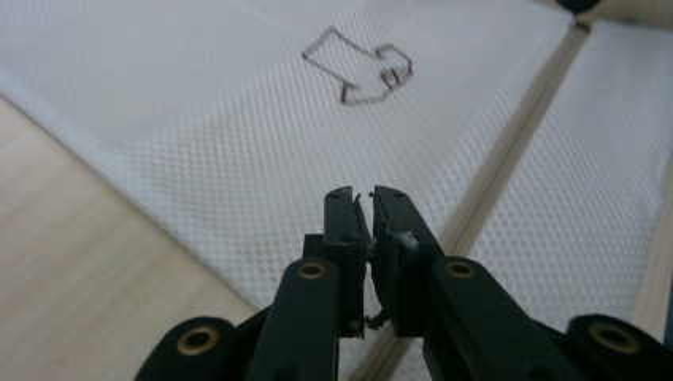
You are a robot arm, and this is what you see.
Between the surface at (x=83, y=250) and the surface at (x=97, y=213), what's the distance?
2 cm
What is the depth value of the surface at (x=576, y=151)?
21 cm
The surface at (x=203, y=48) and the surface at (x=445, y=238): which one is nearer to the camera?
the surface at (x=445, y=238)
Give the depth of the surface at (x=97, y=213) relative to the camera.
15 cm
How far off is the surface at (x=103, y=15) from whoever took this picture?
23 cm
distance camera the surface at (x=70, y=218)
15 cm
